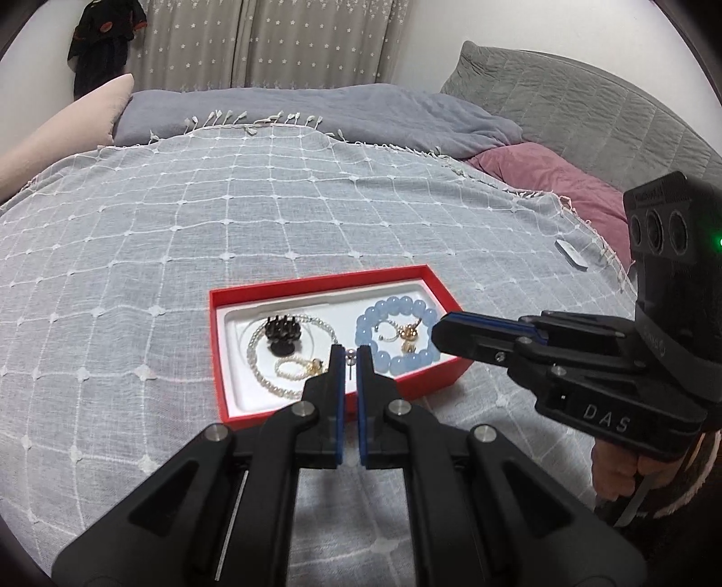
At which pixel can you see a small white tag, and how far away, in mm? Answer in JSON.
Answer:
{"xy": [571, 252], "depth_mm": 475}

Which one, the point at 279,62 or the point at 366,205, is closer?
the point at 366,205

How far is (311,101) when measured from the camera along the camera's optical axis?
90.2cm

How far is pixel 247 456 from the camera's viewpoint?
63 millimetres

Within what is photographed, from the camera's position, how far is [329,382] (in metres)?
0.095

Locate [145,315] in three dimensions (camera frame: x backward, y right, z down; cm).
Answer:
(-19.8, -18.2, 2.7)

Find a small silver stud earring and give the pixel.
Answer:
[349,358]

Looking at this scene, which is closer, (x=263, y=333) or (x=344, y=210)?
(x=263, y=333)

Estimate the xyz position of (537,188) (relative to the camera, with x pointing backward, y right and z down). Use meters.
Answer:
(-0.648, 0.557, -0.285)

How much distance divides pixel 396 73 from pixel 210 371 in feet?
8.389

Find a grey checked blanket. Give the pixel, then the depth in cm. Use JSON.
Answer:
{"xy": [180, 235], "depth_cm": 28.5}

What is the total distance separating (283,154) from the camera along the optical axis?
0.534 meters

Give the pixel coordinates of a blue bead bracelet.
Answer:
(381, 356)

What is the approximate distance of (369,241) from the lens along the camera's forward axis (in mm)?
347

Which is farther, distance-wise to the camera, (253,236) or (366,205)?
(366,205)

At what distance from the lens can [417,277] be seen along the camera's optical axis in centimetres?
23.8

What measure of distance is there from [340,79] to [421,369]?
2.433 meters

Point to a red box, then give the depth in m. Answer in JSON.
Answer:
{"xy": [315, 285], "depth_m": 0.201}

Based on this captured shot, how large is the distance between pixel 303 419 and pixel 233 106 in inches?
31.84

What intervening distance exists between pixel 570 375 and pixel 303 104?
0.976m

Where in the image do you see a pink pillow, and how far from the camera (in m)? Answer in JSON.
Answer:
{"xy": [555, 180], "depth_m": 0.629}

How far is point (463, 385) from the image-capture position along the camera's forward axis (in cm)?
21.5

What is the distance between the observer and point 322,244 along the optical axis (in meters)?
0.321
